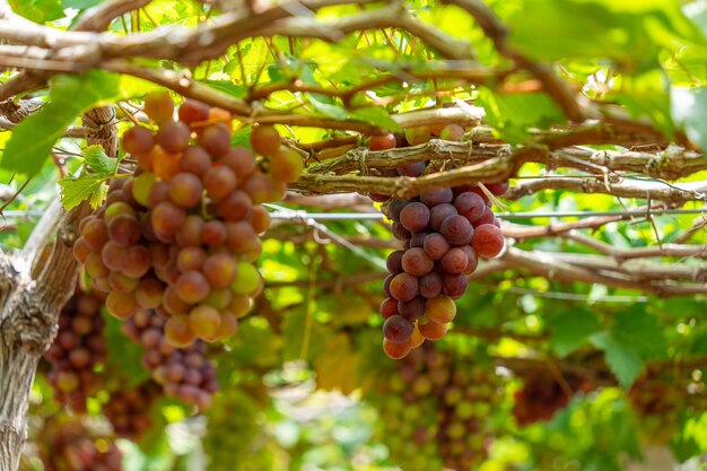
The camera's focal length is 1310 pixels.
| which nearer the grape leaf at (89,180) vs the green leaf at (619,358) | the grape leaf |
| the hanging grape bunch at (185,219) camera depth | 0.880 m |
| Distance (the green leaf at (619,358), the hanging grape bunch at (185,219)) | 0.930 m |
